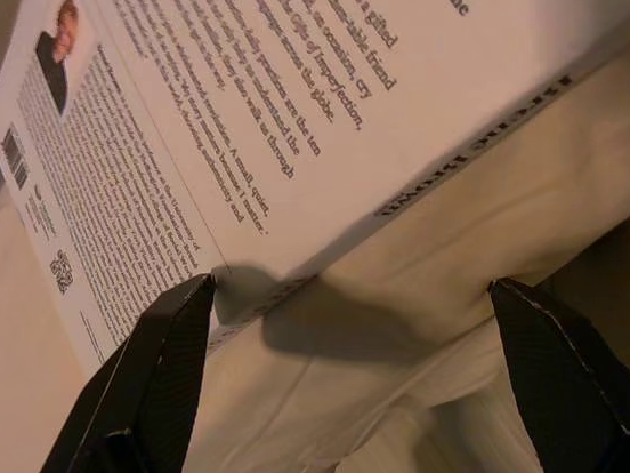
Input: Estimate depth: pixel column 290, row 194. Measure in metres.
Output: Around 0.097 metres
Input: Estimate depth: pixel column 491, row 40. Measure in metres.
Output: Around 0.071 metres
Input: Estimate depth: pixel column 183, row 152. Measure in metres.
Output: Around 0.117 metres
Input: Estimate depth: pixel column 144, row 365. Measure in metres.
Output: Around 0.076 metres
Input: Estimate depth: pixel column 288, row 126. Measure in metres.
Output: Around 0.094 metres
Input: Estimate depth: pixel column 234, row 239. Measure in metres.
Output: Around 0.110 metres
